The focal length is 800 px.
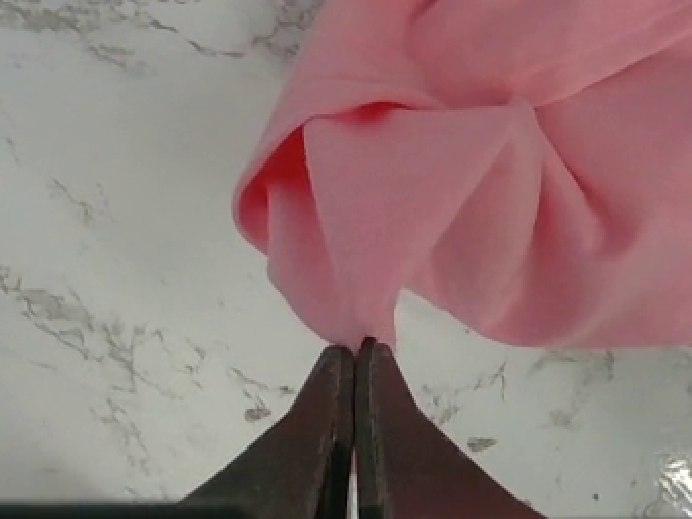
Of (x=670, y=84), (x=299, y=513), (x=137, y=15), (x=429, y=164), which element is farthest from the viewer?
(x=137, y=15)

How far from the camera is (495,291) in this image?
9.09 inches

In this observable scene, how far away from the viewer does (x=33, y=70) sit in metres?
0.260

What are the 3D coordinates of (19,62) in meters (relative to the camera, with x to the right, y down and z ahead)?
(-0.105, -0.064, 0.259)

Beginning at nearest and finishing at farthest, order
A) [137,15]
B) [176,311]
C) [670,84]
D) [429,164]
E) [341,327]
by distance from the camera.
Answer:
1. [341,327]
2. [429,164]
3. [670,84]
4. [137,15]
5. [176,311]

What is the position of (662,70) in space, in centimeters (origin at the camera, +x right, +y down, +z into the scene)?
(9.1, -5.4, 22.7)

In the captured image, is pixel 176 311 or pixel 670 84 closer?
pixel 670 84

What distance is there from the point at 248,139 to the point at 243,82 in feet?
0.061

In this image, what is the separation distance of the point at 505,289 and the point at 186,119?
0.380ft

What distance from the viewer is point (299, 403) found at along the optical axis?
0.113 metres

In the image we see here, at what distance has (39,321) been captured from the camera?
0.297 m

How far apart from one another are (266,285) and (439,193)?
98mm

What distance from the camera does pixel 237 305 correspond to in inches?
11.31

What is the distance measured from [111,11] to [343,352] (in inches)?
6.34

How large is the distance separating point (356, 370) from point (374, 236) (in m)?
0.062

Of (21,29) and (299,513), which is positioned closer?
(299,513)

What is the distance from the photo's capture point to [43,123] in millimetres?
267

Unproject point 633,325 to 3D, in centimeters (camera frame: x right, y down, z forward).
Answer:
(8.8, 2.0, 24.2)

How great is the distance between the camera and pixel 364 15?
0.220m

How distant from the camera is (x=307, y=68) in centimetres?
21.7

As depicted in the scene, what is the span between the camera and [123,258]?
284 millimetres

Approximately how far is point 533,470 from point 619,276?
108 mm

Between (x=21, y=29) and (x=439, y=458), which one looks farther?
(x=21, y=29)
